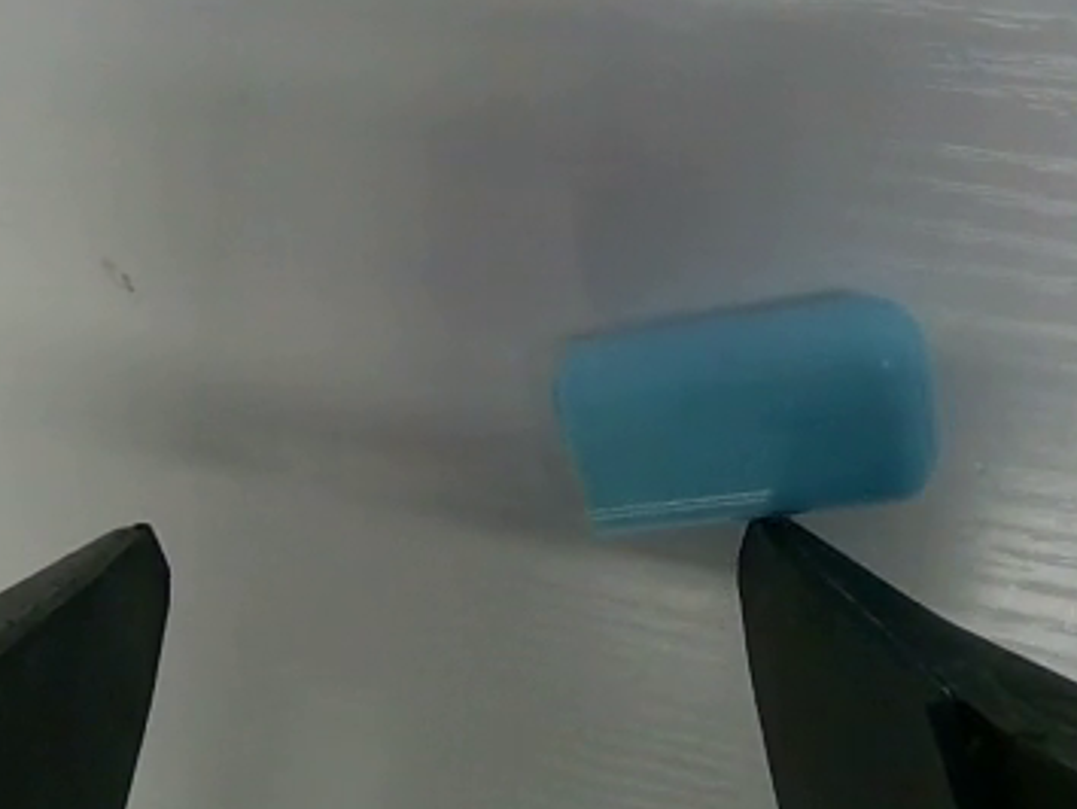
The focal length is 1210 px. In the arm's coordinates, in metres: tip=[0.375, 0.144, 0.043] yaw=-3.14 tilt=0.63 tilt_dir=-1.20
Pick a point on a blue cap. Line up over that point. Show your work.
Blue cap: pixel (780, 406)
Going straight down, the gripper lands at: (486, 498)
Gap right in the image ≈ 0.038 m
Gap up in the image ≈ 0.019 m
Image right, in the arm's axes = (cos(yaw), sin(yaw)) = (cos(-3.14), sin(-3.14)) = (-1.000, -0.002)
Image up, in the arm's axes = (-sin(yaw), cos(yaw)) = (0.002, -1.000)
Move = gap right × image right + gap up × image up = 0.038 × (-1.000, -0.002) + 0.019 × (0.002, -1.000) = (-0.038, -0.019) m
New position = tip + move = (0.375, 0.144) + (-0.038, -0.019) = (0.337, 0.125) m
Distance to move = √((-0.038)² + (-0.019)²) = 0.042 m
Lined up to begin with (within 0.02 m)? 0.042 ≥ 0.02, so no
